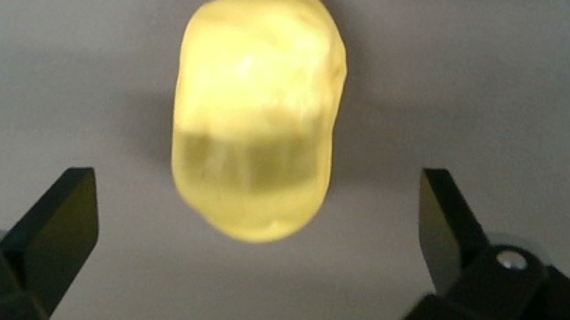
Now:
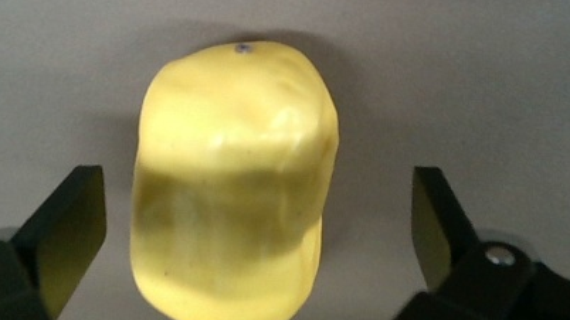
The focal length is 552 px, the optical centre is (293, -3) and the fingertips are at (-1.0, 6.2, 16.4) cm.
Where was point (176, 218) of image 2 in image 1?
[211, 129]
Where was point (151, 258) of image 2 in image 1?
[189, 164]
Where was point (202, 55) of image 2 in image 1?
out of view
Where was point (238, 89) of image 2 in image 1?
[264, 20]
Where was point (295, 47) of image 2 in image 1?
out of view
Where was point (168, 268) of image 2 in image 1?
[204, 171]
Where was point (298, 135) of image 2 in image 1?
[313, 58]
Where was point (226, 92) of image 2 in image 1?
[254, 23]
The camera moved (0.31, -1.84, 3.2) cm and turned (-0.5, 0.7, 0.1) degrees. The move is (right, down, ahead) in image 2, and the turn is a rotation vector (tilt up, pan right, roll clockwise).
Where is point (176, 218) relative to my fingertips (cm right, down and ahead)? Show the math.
Same point in image 1: (211, 129)
Lens distortion: small
Without the rotation = (211, 129) rotated by (0.5, -0.7, -0.1) degrees = (204, 124)
Disparity in y = 124 − 218 = -94 px
Pixels from centre = 124 − (-3) = 127 px
Depth = (focal length × move down − pixels from centre × move ahead) / disparity = (552 × (-1.84) − 127 × 3.2) / (-94) = (-1015.68 − 406.4) / (-94) = -1422.08 / (-94) = 15.1 cm
Right of the camera = (x − centre x) × depth / focal length = (176 − 293) × 15.1 / 552 = -3.2 cm
Down from the camera = (y − centre y) × depth / focal length = (218 − (-3)) × 15.1 / 552 = 6.0 cm
Offset = (right, down, depth) − fingertips = (-3.2, 6.0, 15.1) − (-1.0, 6.2, 16.4) = (-2.2, -0.2, -1.3) cm
If I closed now, would that point be between the fingertips? maybe
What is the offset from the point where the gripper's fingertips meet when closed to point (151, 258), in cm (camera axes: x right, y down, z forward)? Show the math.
Same point in image 1: (189, 164)
Lens distortion: small
Without the rotation = (189, 164) rotated by (0.5, -0.7, -0.1) degrees = (183, 159)
Disparity in y = 159 − 258 = -99 px
Pixels from centre = 159 − (-3) = 162 px
Depth = (focal length × move down − pixels from centre × move ahead) / disparity = (552 × (-1.84) − 162 × 3.2) / (-99) = (-1015.68 − 518.4) / (-99) = -1534.08 / (-99) = 15.5 cm
Right of the camera ≈ -4.1 cm
Down from the camera ≈ 7.5 cm
Offset = (right, down, depth) − fingertips = (-4.1, 7.5, 15.5) − (-1.0, 6.2, 16.4) = (-3.1, 1.3, -0.9) cm
If I closed now, would that point be between the fingertips? maybe
